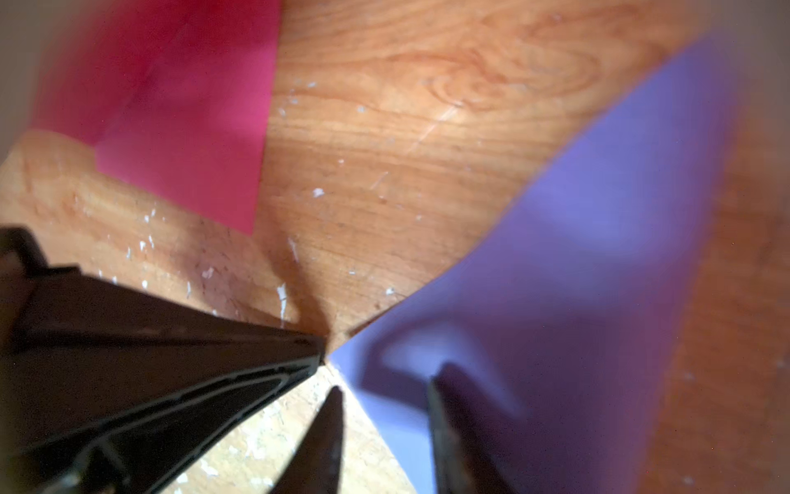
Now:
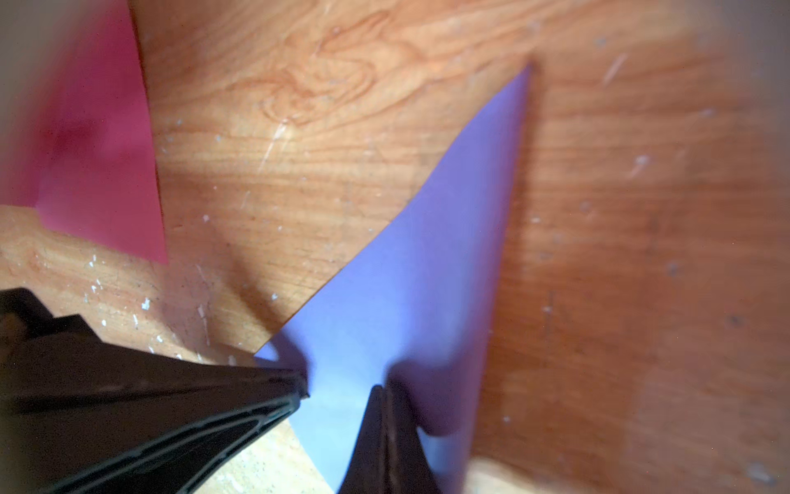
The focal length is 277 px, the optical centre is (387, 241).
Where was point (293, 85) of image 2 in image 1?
[481, 67]
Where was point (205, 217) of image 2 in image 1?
[318, 191]
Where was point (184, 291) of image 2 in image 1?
[265, 267]
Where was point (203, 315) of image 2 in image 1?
[283, 296]
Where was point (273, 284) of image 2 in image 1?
[393, 278]
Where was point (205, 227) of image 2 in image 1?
[314, 202]
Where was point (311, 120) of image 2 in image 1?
[495, 107]
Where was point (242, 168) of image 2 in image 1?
[385, 146]
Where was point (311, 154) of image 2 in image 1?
[485, 144]
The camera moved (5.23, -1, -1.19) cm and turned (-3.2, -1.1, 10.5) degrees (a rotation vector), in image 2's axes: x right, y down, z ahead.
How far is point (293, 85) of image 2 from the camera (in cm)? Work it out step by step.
Match in image 1: (481, 67)
Lens distortion: small, but non-square pixels can throw off triangulation
Depth by eye ≈ 9.4 cm
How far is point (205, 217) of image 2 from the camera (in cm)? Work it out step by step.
Match in image 1: (318, 191)
Lens distortion: small
Without the rotation = (318, 191) rotated by (3.2, 1.1, -10.5) degrees = (314, 188)
Shift in x = 314 - 205 = 109 px
Pixels from centre = 314 - 387 = -73 px
Depth = (focal length * move right - pixels from centre * move ahead) / shift = (277 * 5.23 - (-73) * (-1.19)) / 109 = (1448.71 - 86.87) / 109 = 1361.84 / 109 = 12.5 cm
